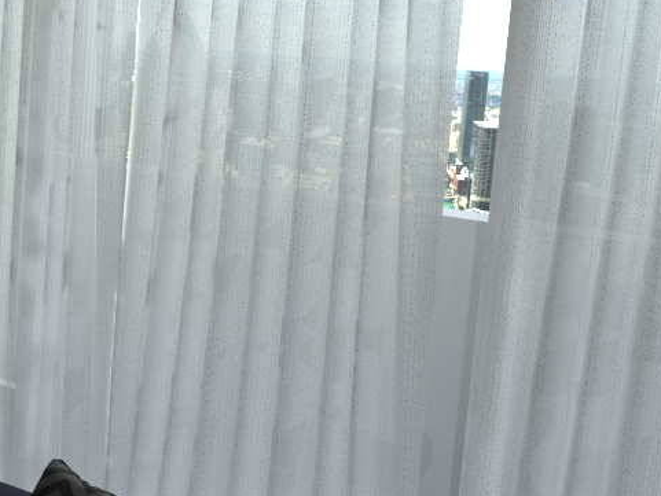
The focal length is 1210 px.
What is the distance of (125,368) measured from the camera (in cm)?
388

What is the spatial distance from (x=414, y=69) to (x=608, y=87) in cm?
54

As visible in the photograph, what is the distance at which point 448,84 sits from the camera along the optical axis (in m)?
3.22

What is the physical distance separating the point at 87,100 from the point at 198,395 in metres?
1.01

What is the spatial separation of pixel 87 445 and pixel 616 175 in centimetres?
200

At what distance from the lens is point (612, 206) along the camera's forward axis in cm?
296

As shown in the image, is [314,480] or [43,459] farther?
[43,459]

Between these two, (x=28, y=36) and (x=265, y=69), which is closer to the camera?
(x=265, y=69)

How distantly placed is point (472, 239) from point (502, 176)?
20 cm

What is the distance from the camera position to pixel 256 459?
3.66m

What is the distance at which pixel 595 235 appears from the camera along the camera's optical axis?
120 inches

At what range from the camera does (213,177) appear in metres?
3.68

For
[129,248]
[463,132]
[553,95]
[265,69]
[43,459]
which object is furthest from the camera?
[43,459]

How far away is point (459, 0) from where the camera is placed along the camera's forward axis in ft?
10.5

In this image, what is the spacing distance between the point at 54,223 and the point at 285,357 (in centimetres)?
100

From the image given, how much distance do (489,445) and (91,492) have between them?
103 cm

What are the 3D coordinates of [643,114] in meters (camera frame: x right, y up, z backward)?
(0.75, 0.32, -2.94)

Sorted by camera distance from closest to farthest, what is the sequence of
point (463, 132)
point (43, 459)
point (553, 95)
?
point (553, 95) → point (463, 132) → point (43, 459)

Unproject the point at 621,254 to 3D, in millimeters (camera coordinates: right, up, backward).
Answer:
(703, -16, -2986)

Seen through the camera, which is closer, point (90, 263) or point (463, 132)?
point (463, 132)

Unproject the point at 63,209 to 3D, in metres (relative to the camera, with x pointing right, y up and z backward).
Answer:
(-0.89, 0.13, -3.99)

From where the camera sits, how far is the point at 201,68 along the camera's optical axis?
3.68m

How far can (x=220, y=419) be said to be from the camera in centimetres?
370
